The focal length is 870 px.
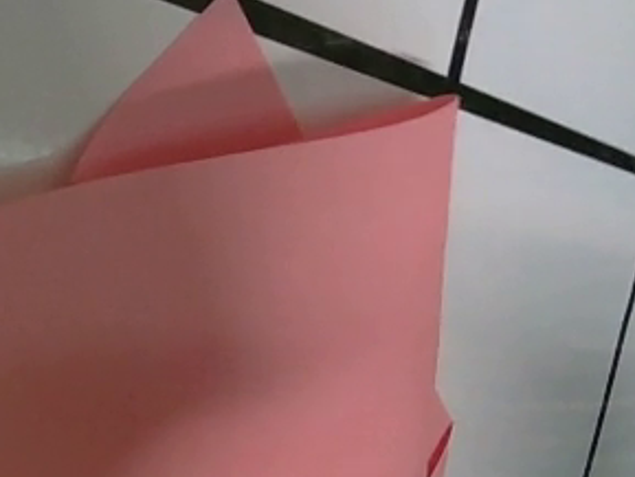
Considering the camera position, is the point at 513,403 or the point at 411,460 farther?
the point at 513,403

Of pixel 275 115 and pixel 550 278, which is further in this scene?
pixel 550 278

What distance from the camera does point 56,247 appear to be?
3.27 inches

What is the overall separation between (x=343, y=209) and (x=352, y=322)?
1.7 centimetres

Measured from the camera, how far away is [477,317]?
16.1 cm

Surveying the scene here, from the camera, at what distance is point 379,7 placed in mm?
121

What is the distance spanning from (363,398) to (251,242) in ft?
0.13

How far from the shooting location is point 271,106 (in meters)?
0.11

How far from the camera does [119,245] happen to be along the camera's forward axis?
88 mm

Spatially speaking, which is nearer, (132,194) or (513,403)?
(132,194)

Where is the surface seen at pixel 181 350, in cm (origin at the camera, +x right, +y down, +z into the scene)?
(-1.5, 1.2, 9.6)

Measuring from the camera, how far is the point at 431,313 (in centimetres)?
14.2

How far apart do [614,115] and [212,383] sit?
0.12 metres

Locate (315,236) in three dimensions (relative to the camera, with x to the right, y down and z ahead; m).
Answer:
(0.000, 0.000, 0.110)

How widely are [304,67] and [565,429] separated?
0.13m

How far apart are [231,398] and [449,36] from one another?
6.6 cm

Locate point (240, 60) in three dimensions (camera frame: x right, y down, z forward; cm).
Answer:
(-0.9, -2.1, 10.2)

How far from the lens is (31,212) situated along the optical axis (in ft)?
0.27

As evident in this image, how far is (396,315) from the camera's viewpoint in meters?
0.13

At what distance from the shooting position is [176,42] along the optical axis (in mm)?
95

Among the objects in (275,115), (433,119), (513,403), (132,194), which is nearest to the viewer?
(132,194)

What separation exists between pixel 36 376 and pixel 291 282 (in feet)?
0.12

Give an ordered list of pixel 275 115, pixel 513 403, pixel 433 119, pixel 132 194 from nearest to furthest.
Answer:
pixel 132 194, pixel 275 115, pixel 433 119, pixel 513 403
